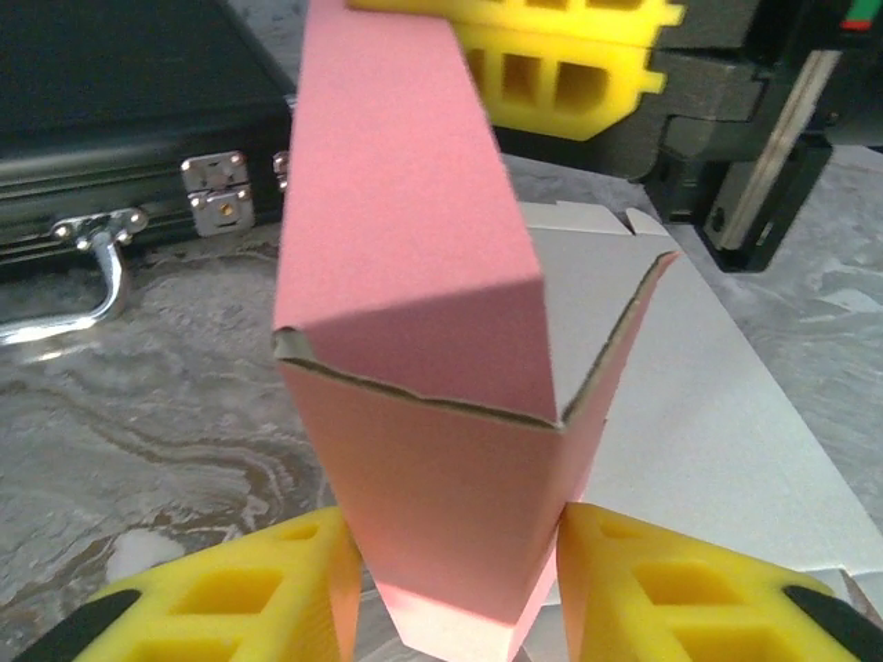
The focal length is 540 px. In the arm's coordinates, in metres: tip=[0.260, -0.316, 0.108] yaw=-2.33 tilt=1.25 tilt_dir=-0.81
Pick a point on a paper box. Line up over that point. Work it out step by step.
Paper box: at (414, 400)
Where the gripper would land: (455, 535)
Offset right in the picture ≈ -0.011 m
Offset up in the picture ≈ -0.009 m (measured parallel to the ground, though from here the point appears above the landing spot)
Picture right, in the arm's axes = (cos(yaw), sin(yaw)) = (cos(-2.33), sin(-2.33)) = (-0.688, -0.725)
Picture up, in the arm's axes = (-sin(yaw), cos(yaw)) = (0.725, -0.688)
Move = offset right × picture right + offset up × picture up = -0.011 × (-0.688, -0.725) + (-0.009) × (0.725, -0.688) = (0.001, 0.014) m
New position = tip + move = (0.260, -0.316) + (0.001, 0.014) = (0.261, -0.302) m
Distance to move = √(0.001² + 0.014²) = 0.014 m
Lined up before the move (within 0.02 m)? 0.014 < 0.02, so yes
